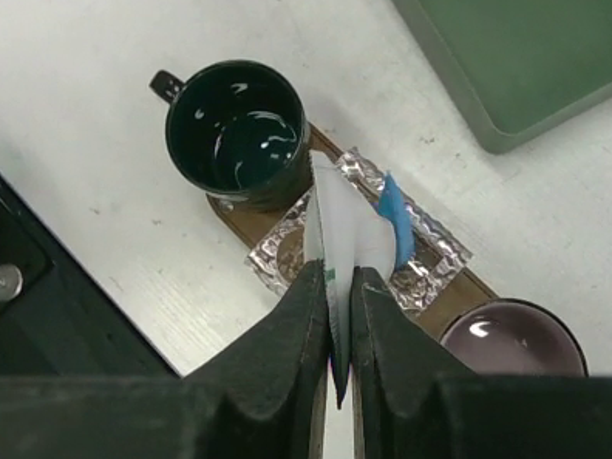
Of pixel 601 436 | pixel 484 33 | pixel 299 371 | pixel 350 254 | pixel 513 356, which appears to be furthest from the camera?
pixel 484 33

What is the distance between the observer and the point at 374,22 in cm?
50.1

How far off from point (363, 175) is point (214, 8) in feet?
0.809

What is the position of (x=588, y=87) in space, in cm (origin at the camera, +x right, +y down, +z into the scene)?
(22.7, -11.4, 46.8)

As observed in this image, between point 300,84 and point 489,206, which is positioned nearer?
point 489,206

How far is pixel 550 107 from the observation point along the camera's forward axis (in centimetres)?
46.9

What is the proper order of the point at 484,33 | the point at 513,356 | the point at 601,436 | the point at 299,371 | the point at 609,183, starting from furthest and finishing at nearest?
the point at 484,33 > the point at 609,183 > the point at 513,356 > the point at 299,371 > the point at 601,436

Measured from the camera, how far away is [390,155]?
1.583 feet

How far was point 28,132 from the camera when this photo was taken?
524 millimetres

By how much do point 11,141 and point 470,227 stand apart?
1.267 feet

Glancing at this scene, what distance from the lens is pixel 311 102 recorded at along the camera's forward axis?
1.630ft

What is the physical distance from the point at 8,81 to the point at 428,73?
0.359 meters

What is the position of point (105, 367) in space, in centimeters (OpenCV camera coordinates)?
(-15.3, 10.6, 48.6)

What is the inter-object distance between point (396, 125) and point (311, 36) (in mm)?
106

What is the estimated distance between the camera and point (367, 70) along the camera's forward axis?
49.5 cm

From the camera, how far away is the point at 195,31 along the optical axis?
1.704 feet

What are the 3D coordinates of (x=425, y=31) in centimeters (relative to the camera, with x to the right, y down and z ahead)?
(9.3, -15.3, 45.9)

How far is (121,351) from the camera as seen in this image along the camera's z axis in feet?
1.595

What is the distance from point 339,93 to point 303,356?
0.427 metres

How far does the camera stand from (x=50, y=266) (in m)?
0.500

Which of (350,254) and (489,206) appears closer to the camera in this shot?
(350,254)

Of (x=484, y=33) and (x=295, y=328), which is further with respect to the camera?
(x=484, y=33)

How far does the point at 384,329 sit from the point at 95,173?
45.6 cm
